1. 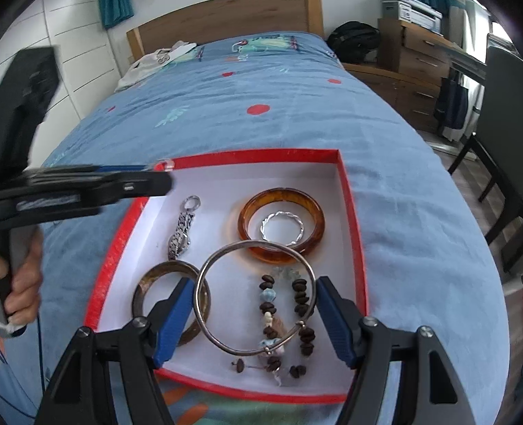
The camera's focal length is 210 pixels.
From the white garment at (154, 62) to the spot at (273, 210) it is 1428 millimeters.
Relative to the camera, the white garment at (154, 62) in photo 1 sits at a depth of 973 millimeters.
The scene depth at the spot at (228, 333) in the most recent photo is 133 millimeters.
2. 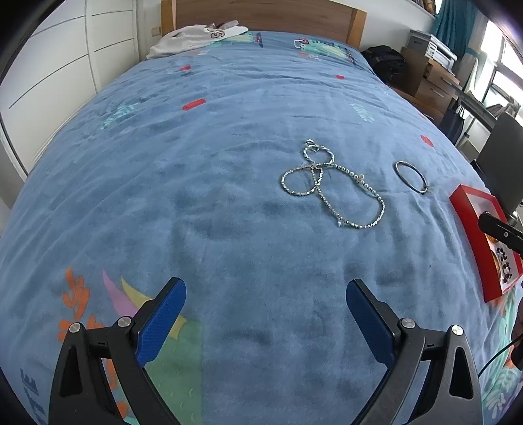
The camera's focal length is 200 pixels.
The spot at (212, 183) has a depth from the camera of 199 millimeters.
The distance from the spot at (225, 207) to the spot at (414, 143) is 427 millimeters.
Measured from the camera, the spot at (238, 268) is 158 millimeters away.
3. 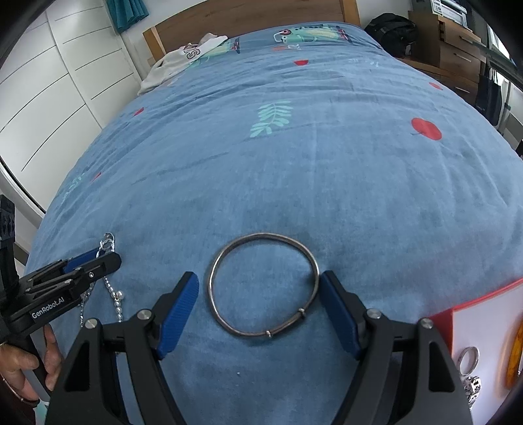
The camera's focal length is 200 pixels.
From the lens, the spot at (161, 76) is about 843 millimeters away.
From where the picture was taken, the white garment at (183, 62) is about 802 millimeters away.
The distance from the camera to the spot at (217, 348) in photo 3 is 97 millimeters.
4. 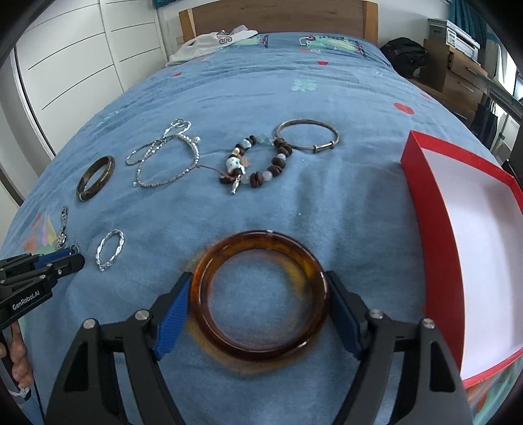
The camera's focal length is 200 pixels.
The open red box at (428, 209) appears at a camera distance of 105 millimeters.
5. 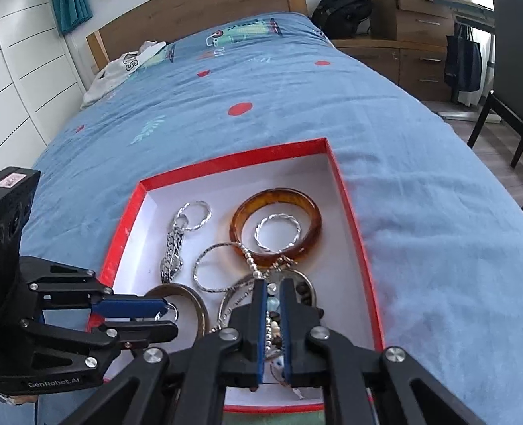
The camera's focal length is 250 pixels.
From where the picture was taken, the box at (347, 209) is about 161 millimeters away.
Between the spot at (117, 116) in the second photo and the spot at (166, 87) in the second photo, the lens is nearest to the spot at (117, 116) in the second photo.
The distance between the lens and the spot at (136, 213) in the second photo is 171 millimeters.
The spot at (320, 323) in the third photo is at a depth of 94 millimeters.
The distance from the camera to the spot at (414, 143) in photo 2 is 331 millimeters.
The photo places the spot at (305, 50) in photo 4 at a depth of 705 millimeters.
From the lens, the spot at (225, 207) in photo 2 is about 186 millimeters away.
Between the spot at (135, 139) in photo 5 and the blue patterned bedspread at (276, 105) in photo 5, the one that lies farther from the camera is the spot at (135, 139) in photo 5.
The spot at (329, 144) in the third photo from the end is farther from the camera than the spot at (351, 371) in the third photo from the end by 104 millimeters.
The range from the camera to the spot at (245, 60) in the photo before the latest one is 563 millimeters.
